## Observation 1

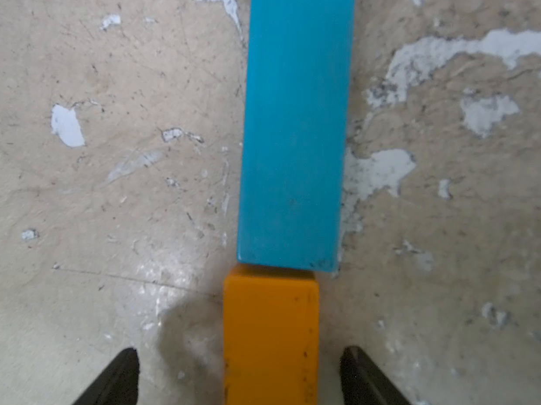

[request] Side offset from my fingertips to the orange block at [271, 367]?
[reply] right: 9 millimetres
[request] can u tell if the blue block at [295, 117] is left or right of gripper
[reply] right
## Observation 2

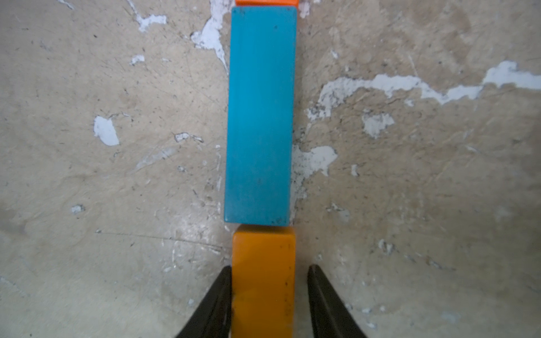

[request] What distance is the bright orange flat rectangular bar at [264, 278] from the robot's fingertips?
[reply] roughly 13 millimetres
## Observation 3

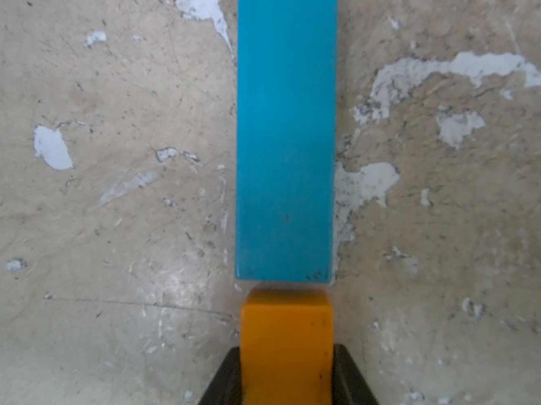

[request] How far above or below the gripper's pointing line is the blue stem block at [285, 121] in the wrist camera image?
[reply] up: 72 millimetres
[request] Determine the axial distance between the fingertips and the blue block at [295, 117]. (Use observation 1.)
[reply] roughly 23 millimetres
